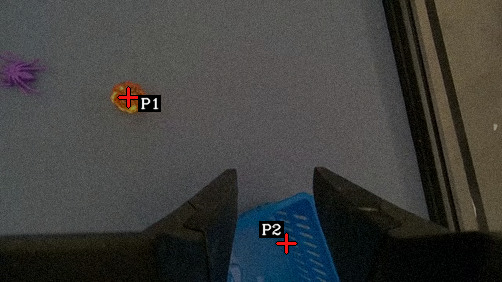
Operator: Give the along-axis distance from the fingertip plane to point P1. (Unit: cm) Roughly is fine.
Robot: 9 cm.
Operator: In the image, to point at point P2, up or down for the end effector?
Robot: Down.
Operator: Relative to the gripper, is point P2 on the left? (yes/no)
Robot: No.
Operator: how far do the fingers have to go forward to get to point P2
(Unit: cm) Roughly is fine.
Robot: 7 cm.
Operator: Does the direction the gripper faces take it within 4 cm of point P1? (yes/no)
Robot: No.
